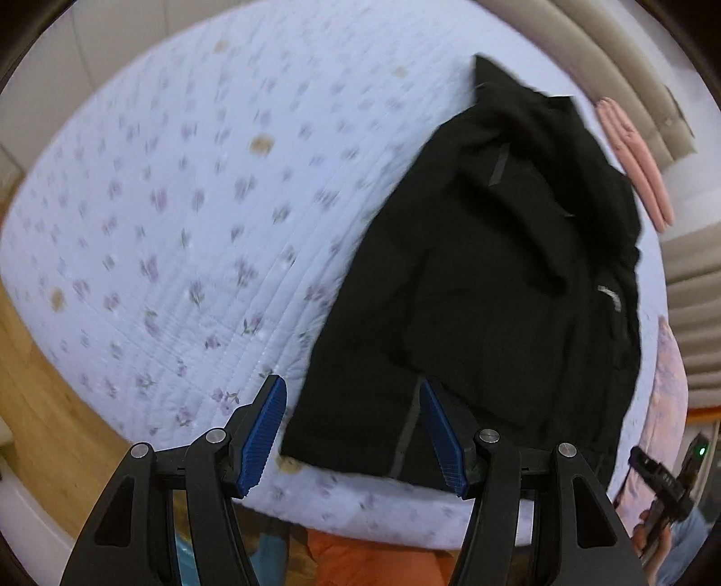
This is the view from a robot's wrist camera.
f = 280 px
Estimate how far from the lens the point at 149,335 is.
Roughly 0.21 m from the viewpoint.
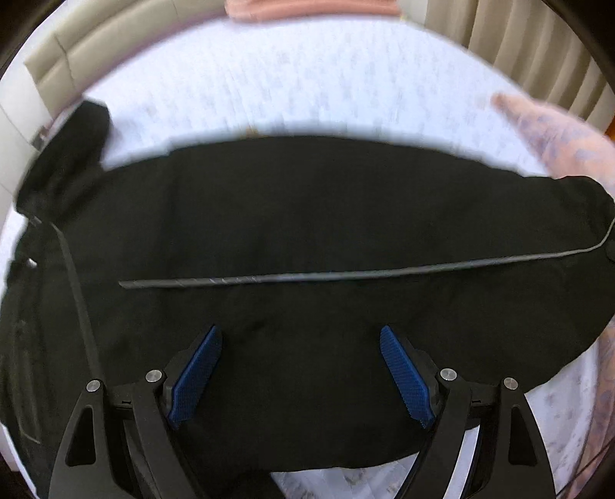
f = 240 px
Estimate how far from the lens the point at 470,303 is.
Roughly 0.12 m from the viewpoint.
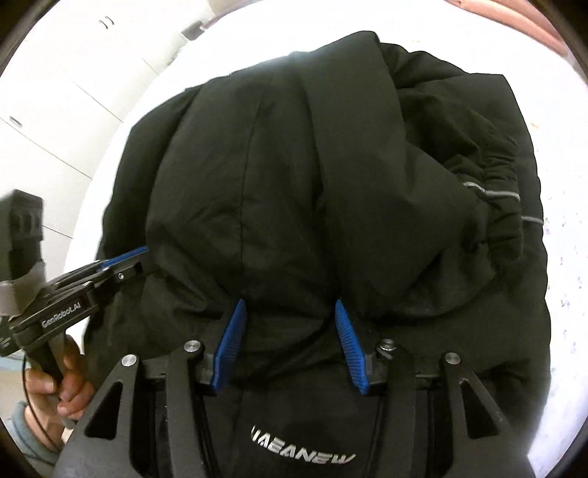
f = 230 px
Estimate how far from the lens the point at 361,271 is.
Roughly 0.10 m from the viewpoint.
